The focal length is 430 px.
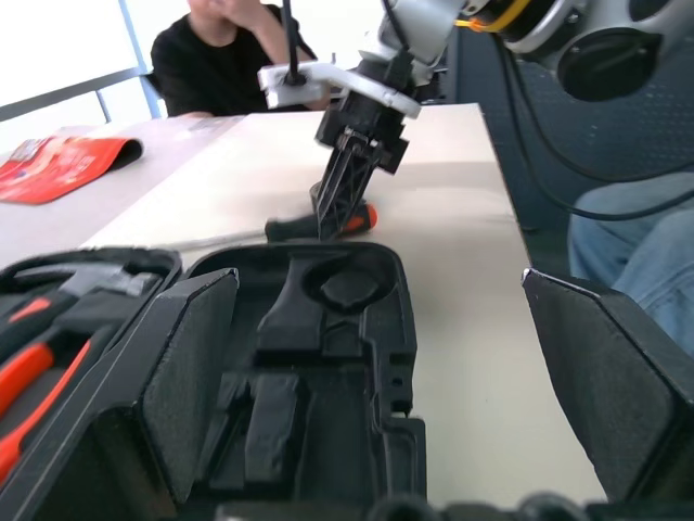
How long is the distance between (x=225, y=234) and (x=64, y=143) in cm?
41.9

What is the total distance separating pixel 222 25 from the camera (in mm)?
870

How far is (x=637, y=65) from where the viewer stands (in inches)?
11.16

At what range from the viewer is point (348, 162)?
0.300 metres

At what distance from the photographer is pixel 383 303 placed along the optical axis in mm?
238

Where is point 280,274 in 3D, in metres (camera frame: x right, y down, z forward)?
(-0.045, 0.007, 0.290)

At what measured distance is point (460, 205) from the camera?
380 millimetres

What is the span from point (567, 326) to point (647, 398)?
2.2 cm

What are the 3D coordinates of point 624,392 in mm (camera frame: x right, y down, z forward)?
(43, 20, 67)

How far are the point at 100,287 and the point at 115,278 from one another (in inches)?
0.42

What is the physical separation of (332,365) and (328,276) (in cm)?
7.2

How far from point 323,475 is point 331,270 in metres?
0.135

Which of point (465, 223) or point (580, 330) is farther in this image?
point (465, 223)

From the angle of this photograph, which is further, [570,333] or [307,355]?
[307,355]

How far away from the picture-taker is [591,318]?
7.5 centimetres

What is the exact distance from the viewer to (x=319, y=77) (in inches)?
11.24

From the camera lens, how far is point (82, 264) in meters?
0.305

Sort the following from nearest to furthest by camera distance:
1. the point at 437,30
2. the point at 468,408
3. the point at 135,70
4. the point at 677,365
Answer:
the point at 677,365 < the point at 468,408 < the point at 437,30 < the point at 135,70

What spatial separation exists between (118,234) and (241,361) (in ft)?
0.818

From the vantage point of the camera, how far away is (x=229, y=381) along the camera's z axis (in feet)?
0.666

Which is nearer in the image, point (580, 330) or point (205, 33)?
point (580, 330)

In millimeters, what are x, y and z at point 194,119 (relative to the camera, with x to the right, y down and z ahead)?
(-283, -268, 798)

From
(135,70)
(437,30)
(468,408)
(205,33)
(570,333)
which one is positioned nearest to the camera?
(570,333)
